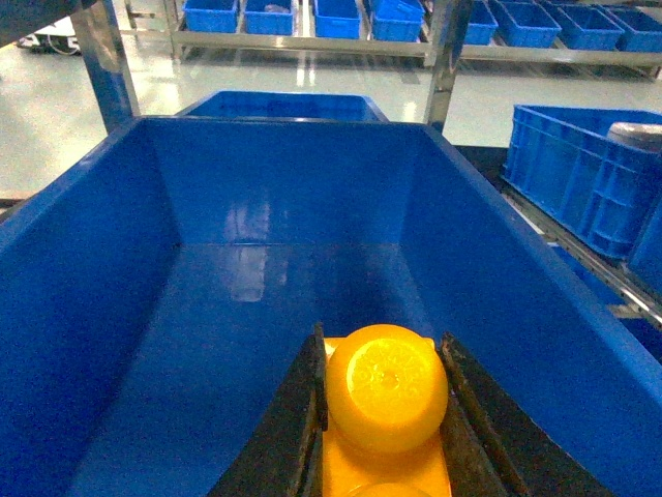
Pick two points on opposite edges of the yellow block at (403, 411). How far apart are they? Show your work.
Actual span ≈ 2.3 cm
Endpoints: (329, 411), (445, 411)
Span in pixels = 445 - 329 = 116 px
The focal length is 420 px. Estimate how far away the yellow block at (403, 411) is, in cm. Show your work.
Depth = focal length · actual span / span in pixels = 420 · 2.3 / 116 = 8.3 cm
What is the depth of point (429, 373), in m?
0.08
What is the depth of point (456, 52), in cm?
81.4
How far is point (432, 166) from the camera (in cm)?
47.4
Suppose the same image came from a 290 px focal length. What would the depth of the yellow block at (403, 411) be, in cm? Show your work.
Depth = focal length · actual span / span in pixels = 290 · 2.3 / 116 = 5.8 cm
